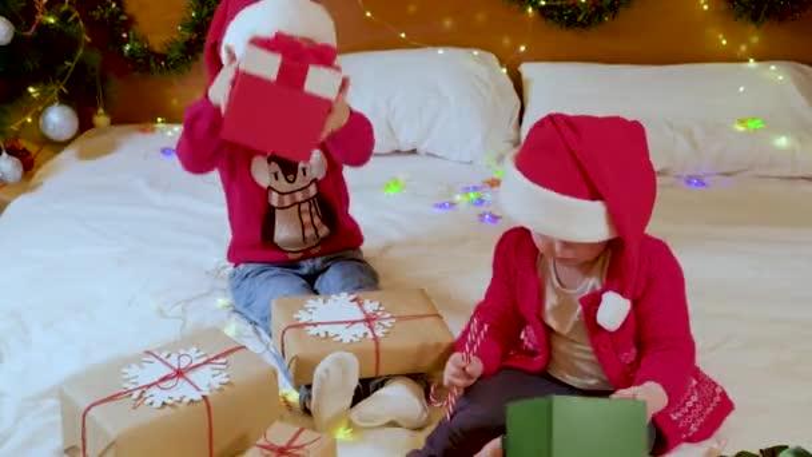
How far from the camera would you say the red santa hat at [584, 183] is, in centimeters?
211.6
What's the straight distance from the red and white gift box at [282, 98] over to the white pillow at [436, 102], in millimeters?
899
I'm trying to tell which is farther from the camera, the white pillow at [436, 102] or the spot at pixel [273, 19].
white pillow at [436, 102]
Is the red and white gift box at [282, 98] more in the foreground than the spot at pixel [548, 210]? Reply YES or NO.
NO
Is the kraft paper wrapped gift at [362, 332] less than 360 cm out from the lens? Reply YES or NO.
YES
